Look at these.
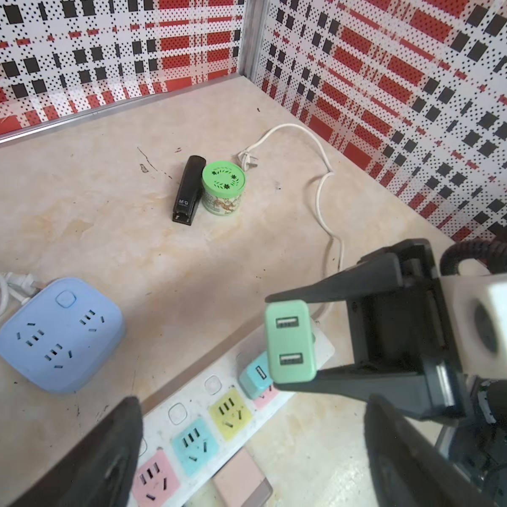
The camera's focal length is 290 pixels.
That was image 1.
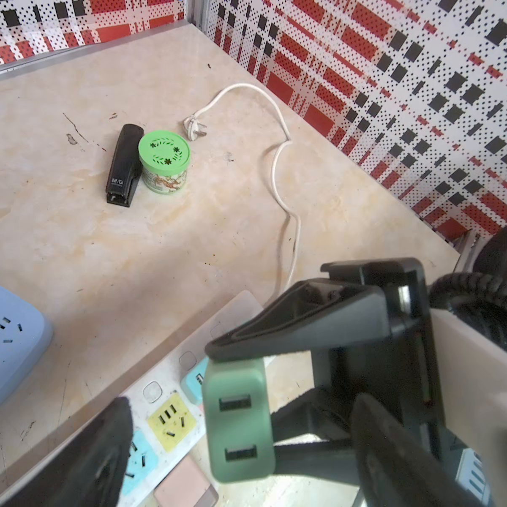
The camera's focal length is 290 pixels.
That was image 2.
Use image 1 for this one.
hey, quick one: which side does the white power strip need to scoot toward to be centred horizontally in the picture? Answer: right
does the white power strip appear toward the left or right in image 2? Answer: left
